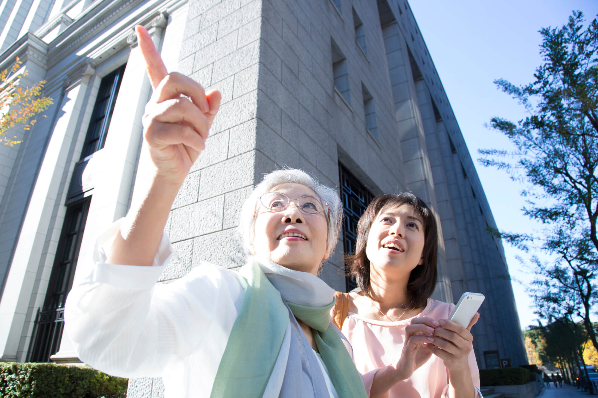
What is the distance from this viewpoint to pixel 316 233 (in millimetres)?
1966

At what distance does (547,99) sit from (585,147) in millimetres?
1994

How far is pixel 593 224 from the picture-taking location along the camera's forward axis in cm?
1157

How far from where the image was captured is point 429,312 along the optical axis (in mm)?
2334

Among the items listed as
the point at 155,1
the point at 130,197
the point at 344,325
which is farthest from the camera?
the point at 155,1

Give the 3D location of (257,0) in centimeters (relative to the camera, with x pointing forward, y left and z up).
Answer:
(517, 57, 276)

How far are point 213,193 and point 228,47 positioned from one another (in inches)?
87.4

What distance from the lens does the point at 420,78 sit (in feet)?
60.8

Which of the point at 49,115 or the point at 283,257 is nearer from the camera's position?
the point at 283,257

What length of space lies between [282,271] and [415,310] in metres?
1.21

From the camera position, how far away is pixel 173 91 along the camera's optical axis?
1.02m

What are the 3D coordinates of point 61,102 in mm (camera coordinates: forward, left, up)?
(11039, 7046, 2870)

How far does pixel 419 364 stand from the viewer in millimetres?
1907

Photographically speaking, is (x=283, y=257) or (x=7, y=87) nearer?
(x=283, y=257)

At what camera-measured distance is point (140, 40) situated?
107 centimetres

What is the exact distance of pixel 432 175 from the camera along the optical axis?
1373 cm

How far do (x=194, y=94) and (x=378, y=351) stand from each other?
6.12 ft

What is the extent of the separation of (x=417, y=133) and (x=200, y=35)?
883 centimetres

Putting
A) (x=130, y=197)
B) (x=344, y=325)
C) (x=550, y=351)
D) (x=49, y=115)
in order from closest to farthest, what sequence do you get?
(x=344, y=325), (x=130, y=197), (x=49, y=115), (x=550, y=351)

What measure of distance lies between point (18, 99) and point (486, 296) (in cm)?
2362

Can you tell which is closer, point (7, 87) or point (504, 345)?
point (7, 87)

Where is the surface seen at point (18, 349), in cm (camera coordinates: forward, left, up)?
(770, 579, -311)

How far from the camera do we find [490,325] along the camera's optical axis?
19.3 metres
